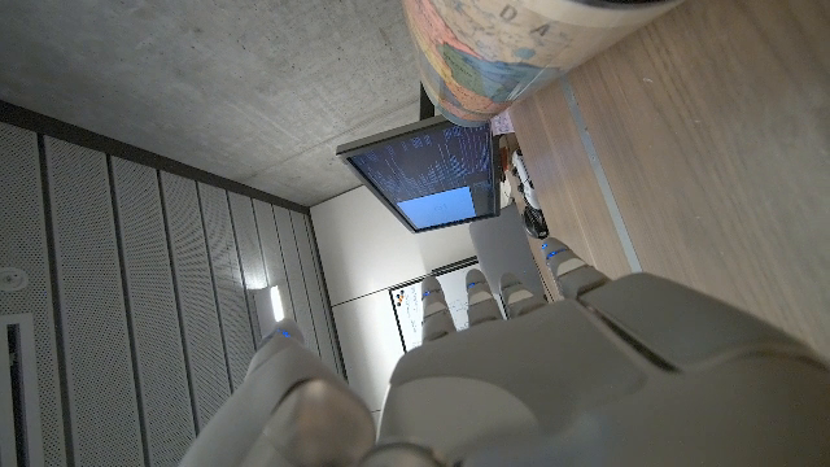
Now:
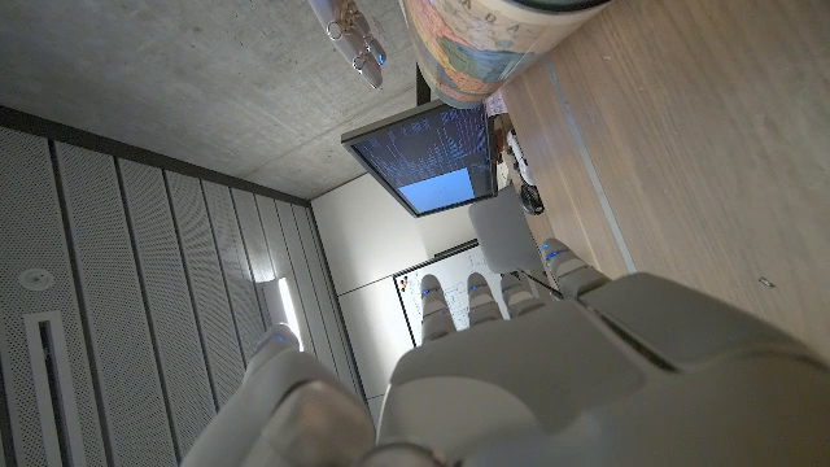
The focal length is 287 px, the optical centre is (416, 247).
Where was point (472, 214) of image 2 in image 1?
[473, 232]
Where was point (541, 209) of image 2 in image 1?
[545, 234]
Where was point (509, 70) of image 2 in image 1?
[521, 88]
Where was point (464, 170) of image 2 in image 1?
[466, 188]
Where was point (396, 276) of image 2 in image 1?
[392, 290]
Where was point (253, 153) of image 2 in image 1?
[252, 158]
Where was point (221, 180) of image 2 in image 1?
[217, 183]
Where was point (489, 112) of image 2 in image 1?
[494, 131]
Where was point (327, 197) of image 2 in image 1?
[326, 205]
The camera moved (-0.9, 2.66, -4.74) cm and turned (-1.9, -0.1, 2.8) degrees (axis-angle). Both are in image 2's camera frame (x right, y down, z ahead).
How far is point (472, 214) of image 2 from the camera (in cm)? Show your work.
In image 1: (473, 232)
Lens distortion: small
With the camera's turn undone = (473, 232) rotated by (1.9, 0.1, -2.8) degrees = (473, 220)
Disparity in y = 220 − 214 = 6 px, too small to triangulate
Depth by eye ≈ 177.3 cm
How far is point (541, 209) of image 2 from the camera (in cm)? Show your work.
In image 1: (545, 234)
Lens distortion: small
With the camera's turn undone = (545, 234) rotated by (1.9, 0.1, -2.8) degrees = (545, 218)
Disparity in y = 218 − 209 = 9 px, too small to triangulate
Depth by eye ≈ 90.7 cm
